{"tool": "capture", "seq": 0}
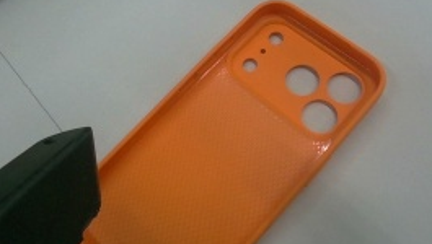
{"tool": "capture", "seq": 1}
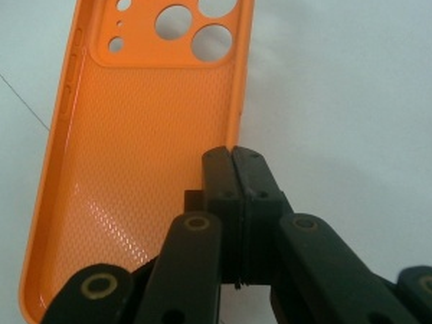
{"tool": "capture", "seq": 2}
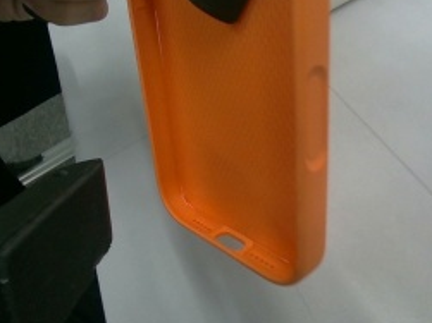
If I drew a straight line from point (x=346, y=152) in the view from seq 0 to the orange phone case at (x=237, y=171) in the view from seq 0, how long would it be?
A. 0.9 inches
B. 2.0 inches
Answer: B.
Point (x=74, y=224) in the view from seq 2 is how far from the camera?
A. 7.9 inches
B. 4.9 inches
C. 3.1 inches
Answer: C.
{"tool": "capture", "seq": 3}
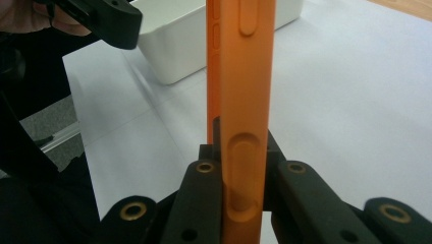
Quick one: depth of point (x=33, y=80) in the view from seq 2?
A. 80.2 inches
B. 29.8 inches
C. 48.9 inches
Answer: C.
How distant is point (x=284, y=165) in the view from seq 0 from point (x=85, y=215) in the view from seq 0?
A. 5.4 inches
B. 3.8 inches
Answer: B.
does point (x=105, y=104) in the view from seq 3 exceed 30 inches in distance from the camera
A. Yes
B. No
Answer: B.
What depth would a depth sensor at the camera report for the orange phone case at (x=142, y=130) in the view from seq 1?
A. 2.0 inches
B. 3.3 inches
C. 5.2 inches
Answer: C.
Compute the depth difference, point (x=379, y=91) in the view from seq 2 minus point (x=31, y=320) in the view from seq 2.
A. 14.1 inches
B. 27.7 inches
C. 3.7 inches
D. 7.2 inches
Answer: D.
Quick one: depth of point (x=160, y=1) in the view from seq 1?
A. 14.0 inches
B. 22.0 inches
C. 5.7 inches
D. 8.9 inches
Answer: C.
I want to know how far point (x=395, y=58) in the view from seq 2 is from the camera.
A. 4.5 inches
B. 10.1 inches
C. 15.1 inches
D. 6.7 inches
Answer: B.
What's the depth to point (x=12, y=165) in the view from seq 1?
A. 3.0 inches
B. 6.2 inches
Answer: B.
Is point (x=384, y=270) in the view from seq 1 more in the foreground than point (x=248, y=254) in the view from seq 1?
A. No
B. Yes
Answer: A.
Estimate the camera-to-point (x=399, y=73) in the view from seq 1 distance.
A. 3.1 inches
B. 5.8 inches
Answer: B.
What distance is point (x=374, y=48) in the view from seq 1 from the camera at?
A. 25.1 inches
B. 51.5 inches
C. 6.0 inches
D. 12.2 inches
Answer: C.
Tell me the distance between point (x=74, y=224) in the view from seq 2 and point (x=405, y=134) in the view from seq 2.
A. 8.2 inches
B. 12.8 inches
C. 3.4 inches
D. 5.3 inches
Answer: A.
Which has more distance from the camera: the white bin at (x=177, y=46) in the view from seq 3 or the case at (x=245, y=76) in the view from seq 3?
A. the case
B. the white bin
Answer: B.
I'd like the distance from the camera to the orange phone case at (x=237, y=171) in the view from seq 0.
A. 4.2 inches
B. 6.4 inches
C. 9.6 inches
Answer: B.
